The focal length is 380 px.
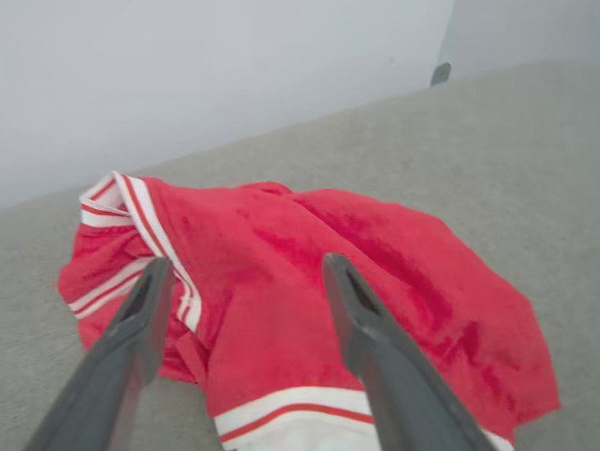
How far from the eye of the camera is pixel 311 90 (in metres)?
0.587

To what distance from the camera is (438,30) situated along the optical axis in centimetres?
63.4

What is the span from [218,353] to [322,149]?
0.812ft

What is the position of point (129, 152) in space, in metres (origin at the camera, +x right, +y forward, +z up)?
(-0.236, 0.498, 0.100)

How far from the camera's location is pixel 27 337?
24.2cm

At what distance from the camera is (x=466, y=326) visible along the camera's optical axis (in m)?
0.195

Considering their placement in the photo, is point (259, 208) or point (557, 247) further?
point (557, 247)

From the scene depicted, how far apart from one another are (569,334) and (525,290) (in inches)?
1.41

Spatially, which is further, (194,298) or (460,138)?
(460,138)

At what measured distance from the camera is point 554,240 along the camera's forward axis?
1.037ft

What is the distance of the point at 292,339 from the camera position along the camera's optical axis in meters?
0.194

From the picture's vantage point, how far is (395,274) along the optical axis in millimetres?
209

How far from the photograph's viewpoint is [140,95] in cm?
45.5

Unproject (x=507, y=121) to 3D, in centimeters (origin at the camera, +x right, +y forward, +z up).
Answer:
(21.8, 42.5, 11.1)

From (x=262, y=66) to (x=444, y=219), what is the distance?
0.334m

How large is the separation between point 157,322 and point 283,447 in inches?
5.40

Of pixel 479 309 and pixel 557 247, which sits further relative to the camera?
pixel 557 247

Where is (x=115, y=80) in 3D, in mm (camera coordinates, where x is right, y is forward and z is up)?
(-222, 427, 175)

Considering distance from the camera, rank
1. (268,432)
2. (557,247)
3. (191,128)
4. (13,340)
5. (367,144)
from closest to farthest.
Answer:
(268,432) → (13,340) → (557,247) → (367,144) → (191,128)

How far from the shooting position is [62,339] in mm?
242

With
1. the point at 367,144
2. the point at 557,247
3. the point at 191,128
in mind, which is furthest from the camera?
the point at 191,128

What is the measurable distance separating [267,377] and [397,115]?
13.09 inches

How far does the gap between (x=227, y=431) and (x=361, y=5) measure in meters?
0.546
